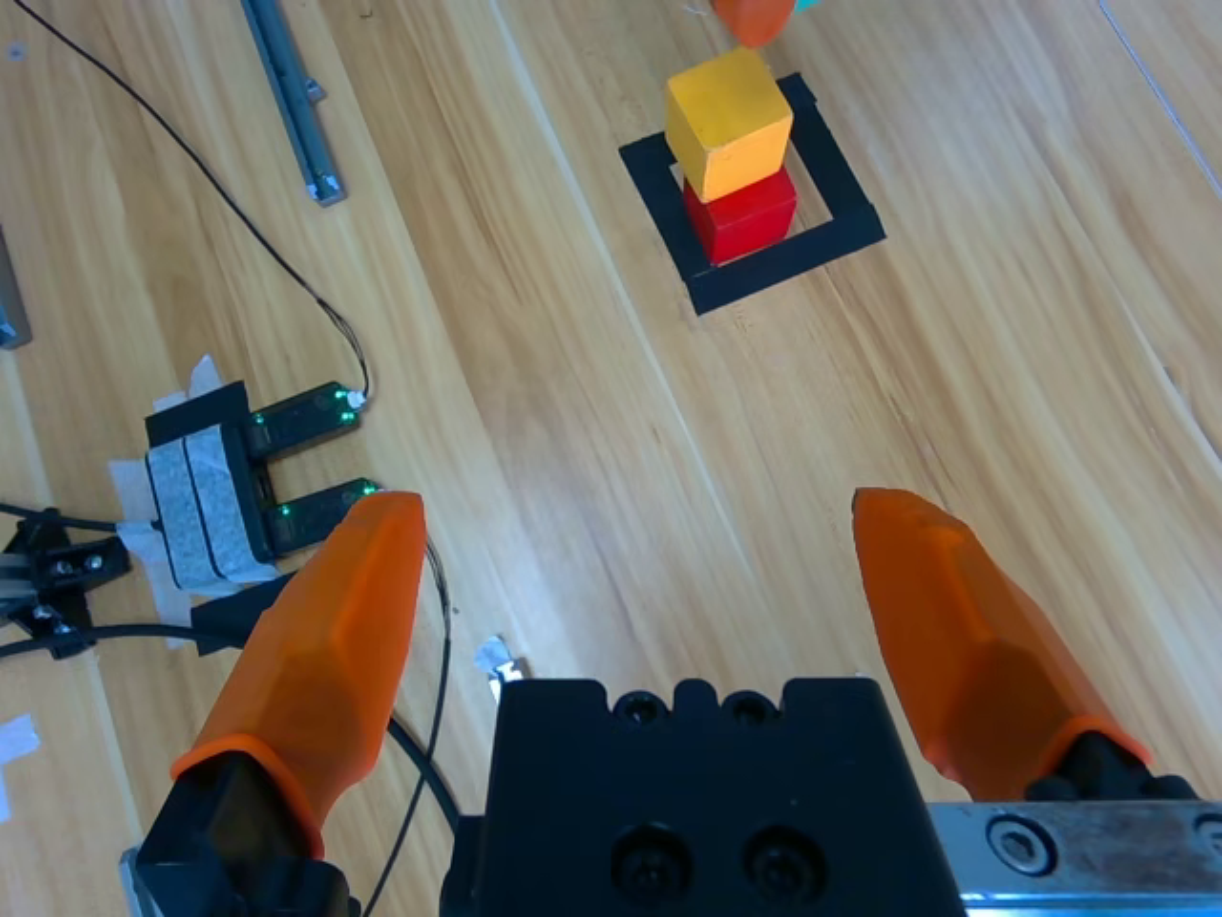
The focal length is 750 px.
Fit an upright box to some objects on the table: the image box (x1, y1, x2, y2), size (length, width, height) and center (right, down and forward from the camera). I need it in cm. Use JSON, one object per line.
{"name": "black electronic device", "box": [145, 382, 378, 590], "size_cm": [10.6, 9.9, 2.1], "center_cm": [-17.3, 0.2, 36.7]}

